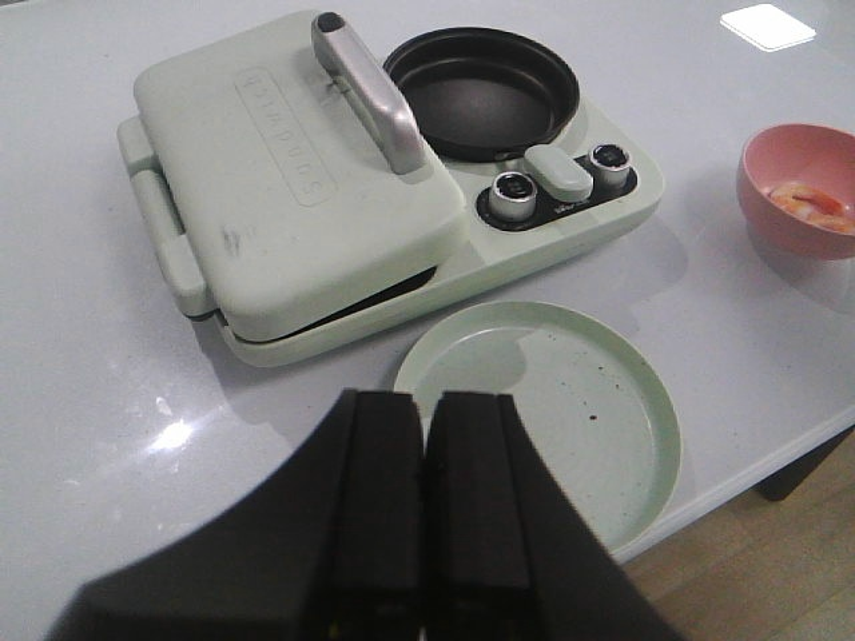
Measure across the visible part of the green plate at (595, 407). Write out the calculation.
Actual size: about 18.1 cm
Edge pixels: (439, 323), (674, 483)
Size in pixels = sqrt((674 - 439)^2 + (483 - 323)^2) = 284 px
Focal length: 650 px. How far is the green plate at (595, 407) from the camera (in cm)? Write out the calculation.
Distance = focal length * actual size / size in pixels = 650 * 18.1 / 284 = 41.4 cm
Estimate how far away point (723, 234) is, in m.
0.559
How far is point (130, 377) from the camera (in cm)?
45.1
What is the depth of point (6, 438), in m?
0.419
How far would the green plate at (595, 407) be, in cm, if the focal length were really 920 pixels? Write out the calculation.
Distance = focal length * actual size / size in pixels = 920 * 18.1 / 284 = 58.6 cm
